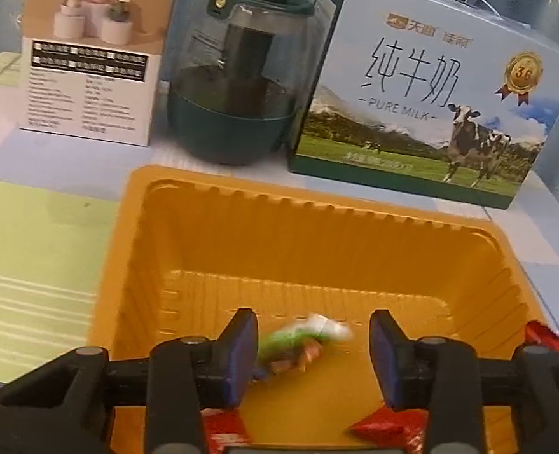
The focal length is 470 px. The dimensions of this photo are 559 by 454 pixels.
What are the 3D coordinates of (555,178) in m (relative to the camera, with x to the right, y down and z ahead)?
(0.454, -0.077, 0.688)

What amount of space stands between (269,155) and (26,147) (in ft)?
0.773

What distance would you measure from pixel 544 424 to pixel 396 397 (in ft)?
0.124

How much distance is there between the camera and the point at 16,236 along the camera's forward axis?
30.9cm

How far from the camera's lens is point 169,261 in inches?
12.36

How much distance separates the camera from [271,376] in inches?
10.64

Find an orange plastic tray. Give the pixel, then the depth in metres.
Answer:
(303, 241), 0.322 metres

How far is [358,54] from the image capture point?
40.0 cm

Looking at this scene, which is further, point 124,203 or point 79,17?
point 79,17

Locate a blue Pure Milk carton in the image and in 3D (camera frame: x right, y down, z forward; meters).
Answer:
(430, 101), at (0.146, -0.121, 0.432)

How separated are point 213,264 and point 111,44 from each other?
0.214 meters

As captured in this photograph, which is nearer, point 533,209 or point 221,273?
point 221,273

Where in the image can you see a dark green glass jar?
(243, 75)

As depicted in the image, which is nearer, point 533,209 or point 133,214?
point 133,214

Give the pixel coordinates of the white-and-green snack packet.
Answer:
(304, 341)

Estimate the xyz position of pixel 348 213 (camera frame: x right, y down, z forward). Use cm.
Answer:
(4.5, -0.9, 31.4)

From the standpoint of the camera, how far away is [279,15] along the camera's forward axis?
0.368 m

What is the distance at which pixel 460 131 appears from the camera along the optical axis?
1.493ft

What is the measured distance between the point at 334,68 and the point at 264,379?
0.902 feet

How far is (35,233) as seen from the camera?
317 mm

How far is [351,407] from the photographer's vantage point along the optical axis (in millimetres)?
274

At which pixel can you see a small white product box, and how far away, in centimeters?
(100, 37), 36.7 centimeters
